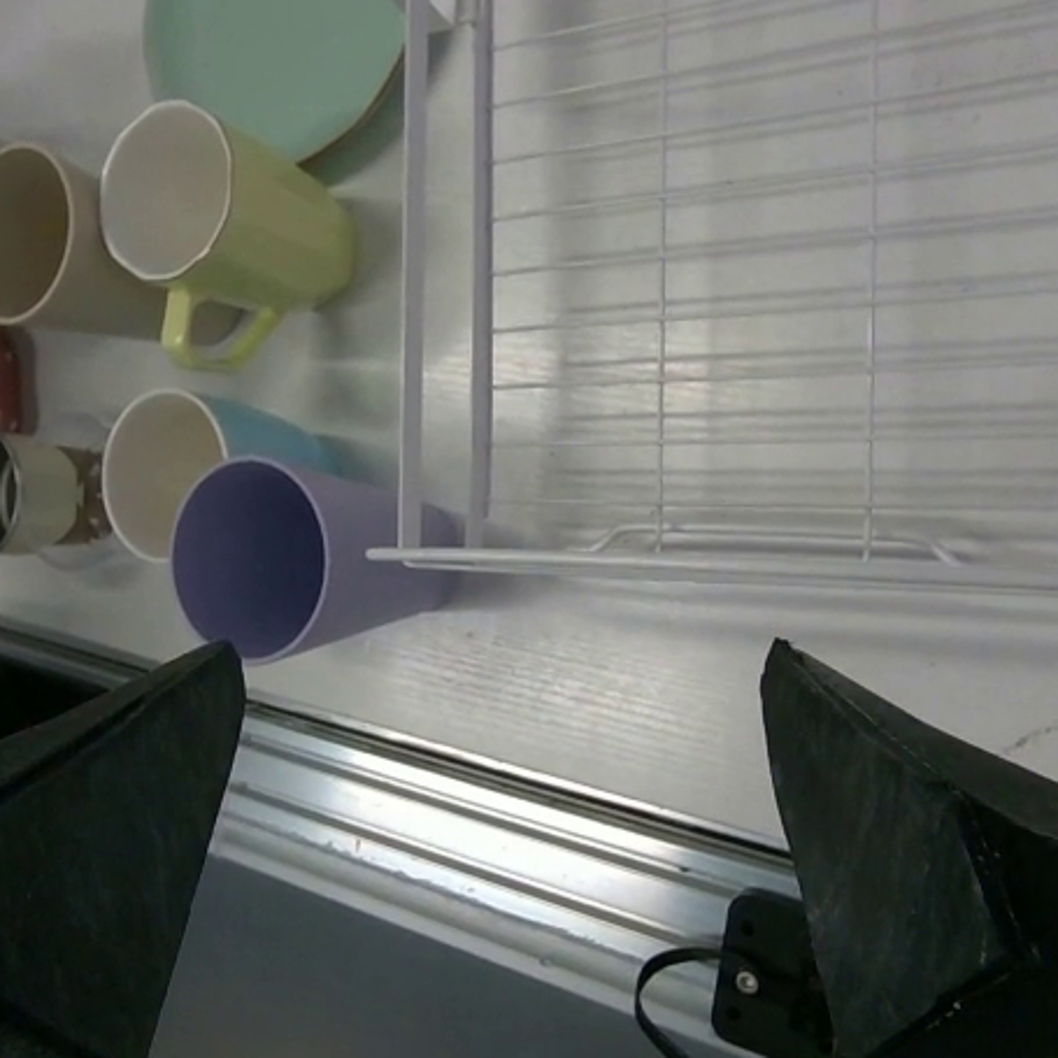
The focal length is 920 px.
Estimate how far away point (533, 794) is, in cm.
46.3
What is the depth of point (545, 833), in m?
0.460
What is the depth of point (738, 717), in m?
0.420
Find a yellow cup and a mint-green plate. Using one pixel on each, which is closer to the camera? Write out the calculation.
Yellow cup: at (270, 245), depth ≈ 43.4 cm
Mint-green plate: at (291, 70), depth ≈ 51.8 cm
Depths: 43.4 < 51.8
Closer: yellow cup
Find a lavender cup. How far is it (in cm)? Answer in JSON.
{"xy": [275, 580], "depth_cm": 42.9}
